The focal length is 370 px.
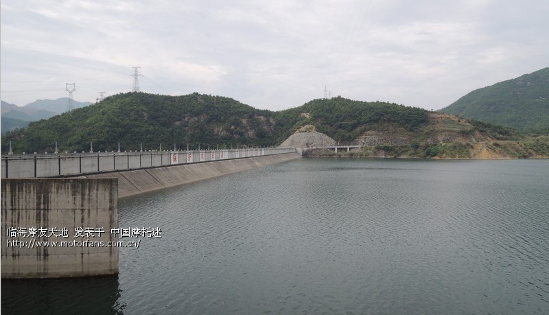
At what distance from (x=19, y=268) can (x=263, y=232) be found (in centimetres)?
1393

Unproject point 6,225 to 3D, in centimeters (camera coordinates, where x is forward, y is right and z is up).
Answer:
(1605, -1149, -291)

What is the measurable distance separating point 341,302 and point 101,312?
9184mm

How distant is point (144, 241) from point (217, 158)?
177 feet

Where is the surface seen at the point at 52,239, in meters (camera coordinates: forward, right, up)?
(16.25, -9.64, -3.54)

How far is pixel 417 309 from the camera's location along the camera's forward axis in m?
14.4

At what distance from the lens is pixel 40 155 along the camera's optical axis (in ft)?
107

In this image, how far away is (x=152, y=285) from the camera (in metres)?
16.0

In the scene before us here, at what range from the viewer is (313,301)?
49.2ft

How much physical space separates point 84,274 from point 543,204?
40.4 meters

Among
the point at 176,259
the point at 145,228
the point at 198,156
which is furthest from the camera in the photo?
the point at 198,156

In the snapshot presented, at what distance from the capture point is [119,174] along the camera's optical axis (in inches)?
1647

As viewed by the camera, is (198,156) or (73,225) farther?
(198,156)

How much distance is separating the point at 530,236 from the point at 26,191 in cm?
2942

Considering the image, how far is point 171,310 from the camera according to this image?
45.7 feet

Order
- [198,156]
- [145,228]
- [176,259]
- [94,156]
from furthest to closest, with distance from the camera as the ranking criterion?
1. [198,156]
2. [94,156]
3. [145,228]
4. [176,259]

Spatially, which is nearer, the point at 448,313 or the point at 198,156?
the point at 448,313

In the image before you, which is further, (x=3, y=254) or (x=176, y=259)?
(x=176, y=259)

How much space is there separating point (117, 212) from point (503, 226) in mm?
26607

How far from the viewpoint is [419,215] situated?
31.8m

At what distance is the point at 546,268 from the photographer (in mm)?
19062

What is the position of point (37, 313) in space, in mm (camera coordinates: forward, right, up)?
(13641, -8638, -5701)

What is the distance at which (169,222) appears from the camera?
89.7ft
